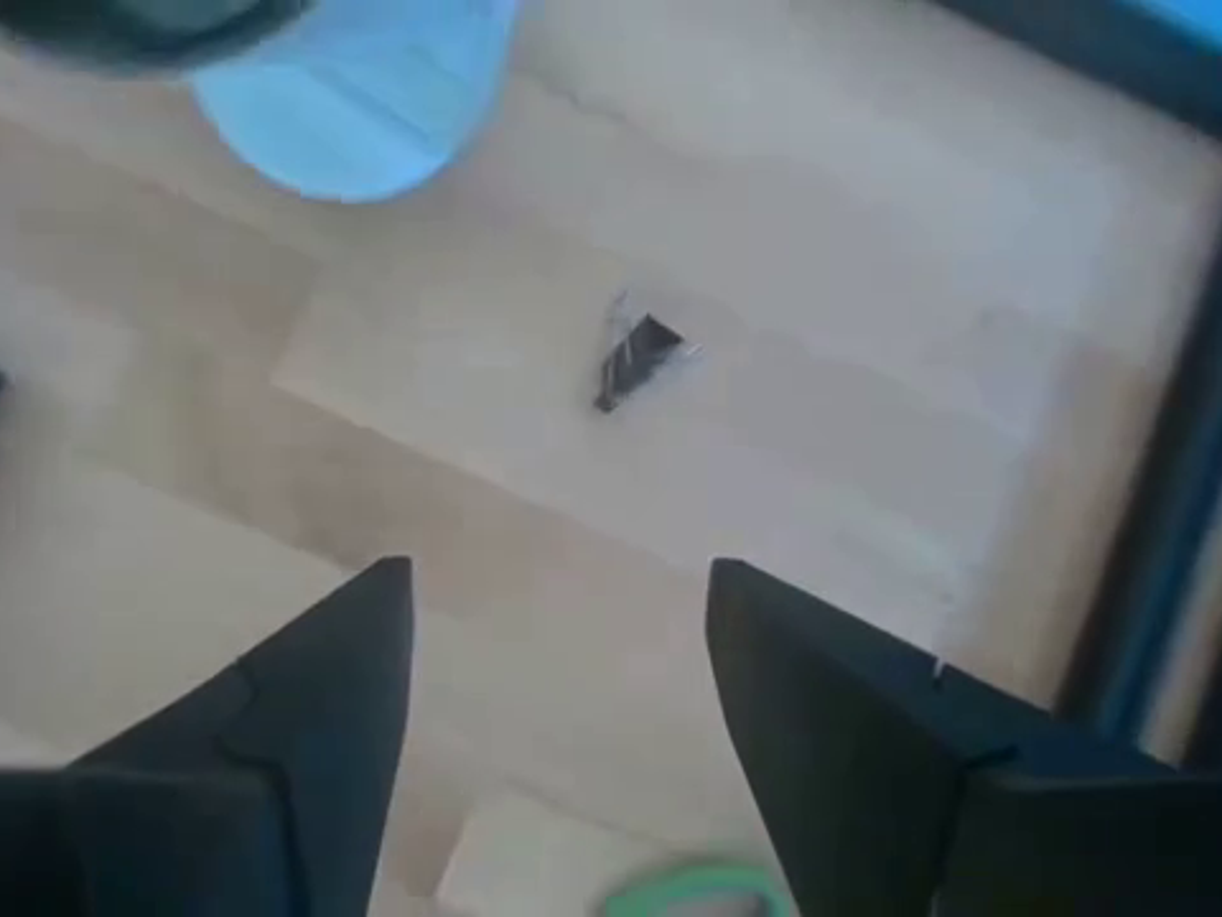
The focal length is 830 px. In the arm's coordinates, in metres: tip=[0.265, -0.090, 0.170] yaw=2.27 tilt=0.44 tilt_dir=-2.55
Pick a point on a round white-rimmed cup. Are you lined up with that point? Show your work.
Round white-rimmed cup: at (350, 92)
Going straight down, the gripper lands at: (508, 551)
Error right in the picture ≈ -0.056 m
Error up in the picture ≈ 0.159 m
Picture right, in the arm's axes = (cos(yaw), sin(yaw)) = (cos(2.27), sin(2.27)) = (-0.644, 0.765)
Picture up, in the arm's axes = (-sin(yaw), cos(yaw)) = (-0.765, -0.644)
Move = error right * picture right + error up * picture up = -0.056 * (-0.644, 0.765) + 0.159 * (-0.765, -0.644) = (-0.086, -0.145) m
Target = tip + move = (0.265, -0.090) + (-0.086, -0.145) = (0.179, -0.235) m
Length of the move = sqrt((-0.086)^2 + (-0.145)^2) = 0.169 m
Lined up (within 0.02 m)? 0.169 >= 0.02, so no
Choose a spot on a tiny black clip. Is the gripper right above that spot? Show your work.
Tiny black clip: at (637, 357)
Going straight down, the gripper lands at: (508, 551)
Error right in the picture ≈ 0.047 m
Error up in the picture ≈ 0.069 m
Picture right, in the arm's axes = (cos(yaw), sin(yaw)) = (cos(2.27), sin(2.27)) = (-0.644, 0.765)
Picture up, in the arm's axes = (-sin(yaw), cos(yaw)) = (-0.765, -0.644)
Move = error right * picture right + error up * picture up = 0.047 * (-0.644, 0.765) + 0.069 * (-0.765, -0.644) = (-0.083, -0.008) m
Target = tip + move = (0.265, -0.090) + (-0.083, -0.008) = (0.182, -0.098) m
Length of the move = sqrt((-0.083)^2 + (-0.008)^2) = 0.083 m
Lined up (within 0.02 m)? 0.083 >= 0.02, so no
